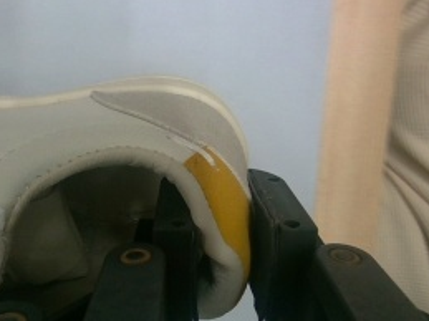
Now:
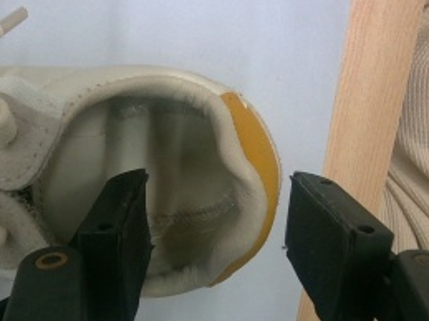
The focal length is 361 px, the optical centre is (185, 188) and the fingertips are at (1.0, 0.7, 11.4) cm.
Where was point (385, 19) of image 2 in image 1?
[366, 14]
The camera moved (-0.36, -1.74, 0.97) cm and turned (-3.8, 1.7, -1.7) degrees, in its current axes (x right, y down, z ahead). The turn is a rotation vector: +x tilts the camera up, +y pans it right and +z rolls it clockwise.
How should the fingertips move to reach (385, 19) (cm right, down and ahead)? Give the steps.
Match in image 1: (366, 14)
Lens distortion: small
Without the rotation = (366, 14) rotated by (3.8, -1.7, 1.7) degrees = (364, -8)
Disparity in y = -8 - 19 = -27 px
Pixels from centre = -8 - 188 = -196 px
Depth = (focal length · move down - pixels from centre · move ahead) / disparity = (361 · (-1.74) - (-196) · 0.97) / (-27) = (-628.14 - (-190.12)) / (-27) = -438.02 / (-27) = 16.2 cm
Right of the camera ≈ 9.1 cm
Down from the camera ≈ -7.7 cm
From the fingertips = (right, down, depth) - fingertips = (9.1, -7.7, 16.2) - (1.0, 0.7, 11.4) = (8.1, -8.4, 4.8) cm
If I closed now, would that point be between the fingertips? no
